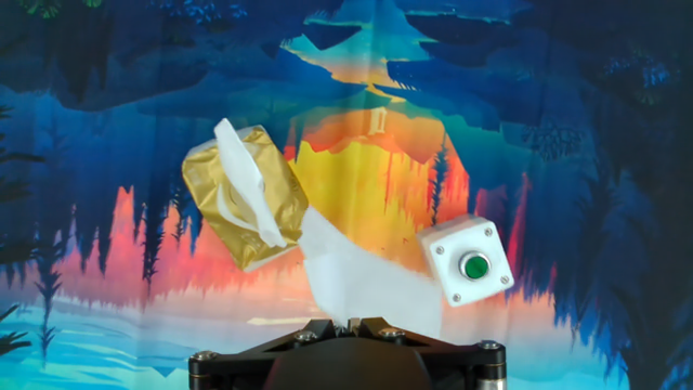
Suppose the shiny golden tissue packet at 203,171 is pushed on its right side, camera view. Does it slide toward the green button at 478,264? no
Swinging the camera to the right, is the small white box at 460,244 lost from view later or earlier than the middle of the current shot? later
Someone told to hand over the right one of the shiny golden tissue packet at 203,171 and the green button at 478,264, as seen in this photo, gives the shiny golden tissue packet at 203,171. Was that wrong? yes
